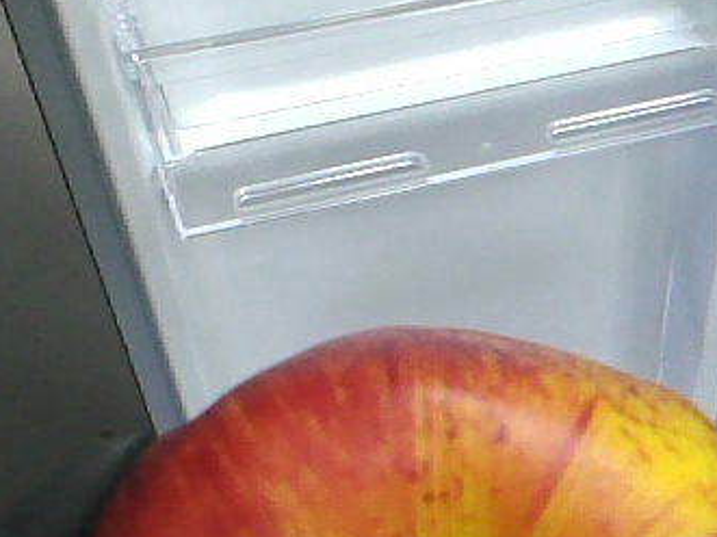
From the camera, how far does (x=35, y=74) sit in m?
0.461

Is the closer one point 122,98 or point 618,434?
point 618,434

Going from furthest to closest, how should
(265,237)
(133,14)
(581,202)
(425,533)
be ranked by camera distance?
1. (581,202)
2. (265,237)
3. (133,14)
4. (425,533)

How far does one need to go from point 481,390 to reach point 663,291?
560 mm

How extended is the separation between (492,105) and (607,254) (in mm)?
171

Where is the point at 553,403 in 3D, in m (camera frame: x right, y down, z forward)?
(0.017, 0.012, 0.093)

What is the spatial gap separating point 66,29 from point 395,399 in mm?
357

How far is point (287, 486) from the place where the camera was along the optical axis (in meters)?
0.091

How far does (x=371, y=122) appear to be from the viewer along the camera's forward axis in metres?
0.466

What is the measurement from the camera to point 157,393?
57.1 centimetres

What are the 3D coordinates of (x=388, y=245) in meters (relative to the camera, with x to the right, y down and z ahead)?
(0.016, -0.012, 0.559)

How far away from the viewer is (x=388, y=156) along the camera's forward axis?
452mm

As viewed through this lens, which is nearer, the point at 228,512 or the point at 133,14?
the point at 228,512

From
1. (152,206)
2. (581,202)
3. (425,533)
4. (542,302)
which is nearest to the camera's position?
(425,533)

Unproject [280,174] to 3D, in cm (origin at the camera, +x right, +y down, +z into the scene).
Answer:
(-3.3, -4.0, 45.1)

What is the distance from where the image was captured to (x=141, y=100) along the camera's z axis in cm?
43.2

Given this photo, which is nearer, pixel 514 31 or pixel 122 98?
pixel 122 98

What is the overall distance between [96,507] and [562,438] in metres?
0.042

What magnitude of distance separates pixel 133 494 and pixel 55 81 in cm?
39.0

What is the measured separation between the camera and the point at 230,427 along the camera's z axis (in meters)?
0.096

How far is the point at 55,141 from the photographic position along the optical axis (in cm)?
48.3

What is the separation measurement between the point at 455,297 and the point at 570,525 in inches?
20.06

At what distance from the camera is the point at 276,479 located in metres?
0.091
